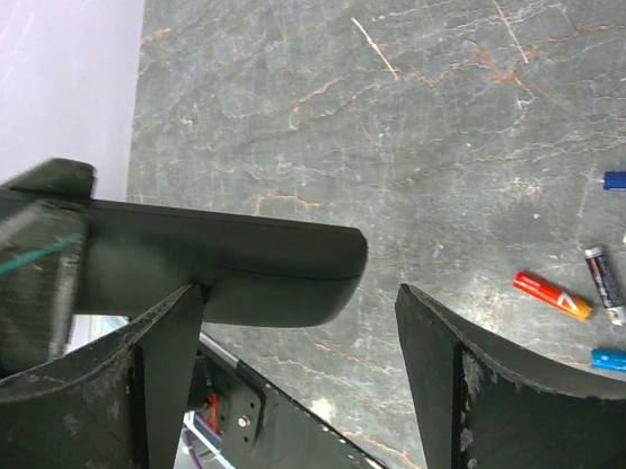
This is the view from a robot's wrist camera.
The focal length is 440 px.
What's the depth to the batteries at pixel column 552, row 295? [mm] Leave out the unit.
254
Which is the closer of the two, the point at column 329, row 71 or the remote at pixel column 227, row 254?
remote at pixel column 227, row 254
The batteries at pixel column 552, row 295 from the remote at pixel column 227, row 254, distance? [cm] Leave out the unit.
20.0
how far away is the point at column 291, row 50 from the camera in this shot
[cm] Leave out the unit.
39.4
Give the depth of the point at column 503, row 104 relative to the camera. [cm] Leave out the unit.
27.7
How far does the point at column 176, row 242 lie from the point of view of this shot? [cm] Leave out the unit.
14.0
